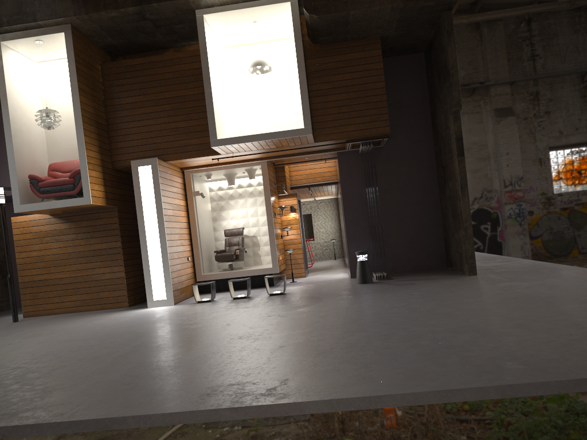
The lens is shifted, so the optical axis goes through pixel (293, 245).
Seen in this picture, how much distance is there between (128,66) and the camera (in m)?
11.0

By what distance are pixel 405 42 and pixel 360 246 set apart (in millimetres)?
4644

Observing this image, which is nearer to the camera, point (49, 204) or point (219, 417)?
point (219, 417)

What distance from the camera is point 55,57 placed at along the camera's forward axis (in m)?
11.1

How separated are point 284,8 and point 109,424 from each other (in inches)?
346

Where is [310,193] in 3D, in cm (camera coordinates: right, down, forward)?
(58, -175, 1729)

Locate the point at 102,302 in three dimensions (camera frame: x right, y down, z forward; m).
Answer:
(-4.21, 1.25, 11.18)

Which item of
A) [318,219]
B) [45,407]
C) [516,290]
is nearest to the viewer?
[45,407]

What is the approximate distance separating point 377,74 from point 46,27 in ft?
21.8

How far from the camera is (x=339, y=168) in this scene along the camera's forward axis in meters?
12.1

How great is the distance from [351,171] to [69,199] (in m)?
6.32

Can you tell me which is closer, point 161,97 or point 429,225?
point 161,97

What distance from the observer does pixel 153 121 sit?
36.0ft

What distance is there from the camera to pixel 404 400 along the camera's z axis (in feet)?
11.5

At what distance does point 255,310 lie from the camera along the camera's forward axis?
8.45 metres

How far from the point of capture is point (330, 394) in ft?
11.9

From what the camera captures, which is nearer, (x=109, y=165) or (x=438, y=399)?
(x=438, y=399)

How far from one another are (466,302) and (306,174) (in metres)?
8.97

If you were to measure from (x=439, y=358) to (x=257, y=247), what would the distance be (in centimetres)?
988

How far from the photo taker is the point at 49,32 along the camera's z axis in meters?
9.92

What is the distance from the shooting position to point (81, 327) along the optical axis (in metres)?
8.72

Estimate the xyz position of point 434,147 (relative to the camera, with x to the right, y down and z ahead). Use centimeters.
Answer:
(329, -228, 1182)

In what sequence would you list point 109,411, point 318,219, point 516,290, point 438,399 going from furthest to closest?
1. point 318,219
2. point 516,290
3. point 109,411
4. point 438,399
